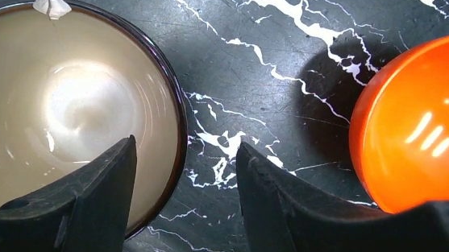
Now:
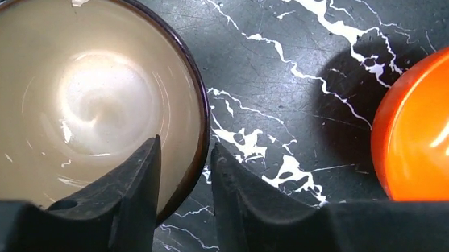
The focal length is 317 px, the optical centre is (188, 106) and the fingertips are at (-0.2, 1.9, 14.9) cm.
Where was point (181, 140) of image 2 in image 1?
[162, 146]
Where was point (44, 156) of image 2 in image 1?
[28, 166]
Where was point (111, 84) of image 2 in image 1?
[94, 93]
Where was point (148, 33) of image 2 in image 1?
[125, 43]
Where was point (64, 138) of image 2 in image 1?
[48, 147]
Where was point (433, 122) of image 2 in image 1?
[408, 118]
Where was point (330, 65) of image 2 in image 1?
[309, 66]
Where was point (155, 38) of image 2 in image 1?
[132, 48]
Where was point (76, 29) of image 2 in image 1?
[55, 41]
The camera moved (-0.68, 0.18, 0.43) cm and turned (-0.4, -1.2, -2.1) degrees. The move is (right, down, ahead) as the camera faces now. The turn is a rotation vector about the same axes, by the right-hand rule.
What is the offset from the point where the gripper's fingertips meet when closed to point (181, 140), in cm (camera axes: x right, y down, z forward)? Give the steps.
In image 1: (162, 146)
Lens distortion: small
Corrected for the turn = (162, 146) rotated by (0.4, 1.2, 2.1) degrees = (167, 143)
Disparity in x = 167 - 181 = -14 px
Pixels from centre = 167 - 188 = -21 px
Depth = (focal length * move right - pixels from centre * move ahead) / disparity = (317 * (-0.68) - (-21) * 0.43) / (-14) = (-215.56 - (-9.03)) / (-14) = -206.53 / (-14) = 14.8 cm
Right of the camera = (x - centre x) * depth / focal length = (181 - 188) * 14.8 / 317 = -0.3 cm
Down from the camera = (y - centre y) * depth / focal length = (140 - 106) * 14.8 / 317 = 1.6 cm
From the fingertips = (right, down, depth) - fingertips = (-0.3, 1.6, 14.8) - (-0.2, 1.9, 14.9) = (-0.1, -0.3, -0.1) cm
Between the fingers? yes
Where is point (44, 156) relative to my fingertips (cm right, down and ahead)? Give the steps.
In image 1: (28, 166)
Lens distortion: small
Corrected for the turn = (28, 166) rotated by (0.4, 1.2, 2.1) degrees = (34, 157)
Disparity in x = 34 - 44 = -10 px
Pixels from centre = 34 - 188 = -154 px
Depth = (focal length * move right - pixels from centre * move ahead) / disparity = (317 * (-0.68) - (-154) * 0.43) / (-10) = (-215.56 - (-66.22)) / (-10) = -149.34 / (-10) = 14.9 cm
Right of the camera = (x - centre x) * depth / focal length = (44 - 188) * 14.9 / 317 = -6.8 cm
Down from the camera = (y - centre y) * depth / focal length = (156 - 106) * 14.9 / 317 = 2.4 cm
From the fingertips = (right, down, depth) - fingertips = (-6.8, 2.4, 14.9) - (-0.2, 1.9, 14.9) = (-6.6, 0.5, 0.0) cm
Between the fingers? no
